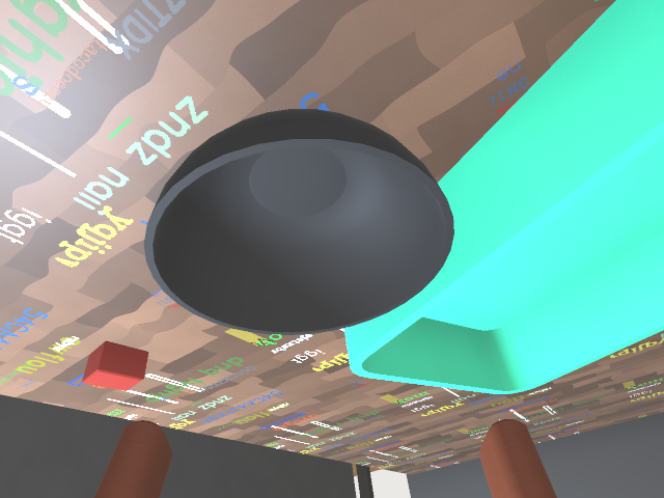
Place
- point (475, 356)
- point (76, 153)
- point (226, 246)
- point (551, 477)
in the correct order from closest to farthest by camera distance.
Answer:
point (76, 153), point (226, 246), point (475, 356), point (551, 477)

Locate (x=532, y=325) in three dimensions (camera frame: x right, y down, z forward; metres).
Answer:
(0.164, 0.062, 0.334)

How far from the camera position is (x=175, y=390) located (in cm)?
39.2

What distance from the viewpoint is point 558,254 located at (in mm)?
279

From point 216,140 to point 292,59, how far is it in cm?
5.0

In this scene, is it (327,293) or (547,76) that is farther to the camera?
(327,293)

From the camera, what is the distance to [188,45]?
150 millimetres

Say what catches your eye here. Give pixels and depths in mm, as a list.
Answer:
- block [115, 366]: 300 mm
- bin [572, 261]: 288 mm
- bowl [298, 225]: 224 mm

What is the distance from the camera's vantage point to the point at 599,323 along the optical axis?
29.1 centimetres

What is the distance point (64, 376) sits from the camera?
13.50 inches

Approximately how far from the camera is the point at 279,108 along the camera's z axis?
17.4 cm

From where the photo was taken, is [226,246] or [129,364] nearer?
[226,246]

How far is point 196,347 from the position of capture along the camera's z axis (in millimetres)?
329

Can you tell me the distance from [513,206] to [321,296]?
107mm

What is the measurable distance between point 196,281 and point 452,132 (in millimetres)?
140

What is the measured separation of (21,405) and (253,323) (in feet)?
1.549

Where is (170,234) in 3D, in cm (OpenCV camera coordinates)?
(-6.8, -0.6, 17.2)

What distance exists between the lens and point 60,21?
0.139 m
